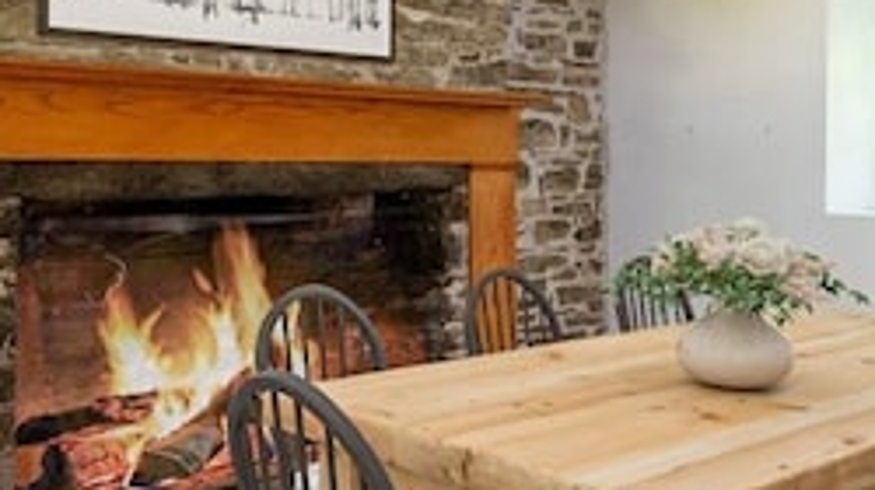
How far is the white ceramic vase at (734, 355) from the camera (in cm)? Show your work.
Endpoints: (676, 350), (792, 350)
Real size ≈ 23.7 cm
Size in the image = 792 − 676 = 116 px
Focal length ≈ 1090 px
Depth = focal length × real size ÷ size in the image = 1090 × 23.7 ÷ 116 = 222.7 cm
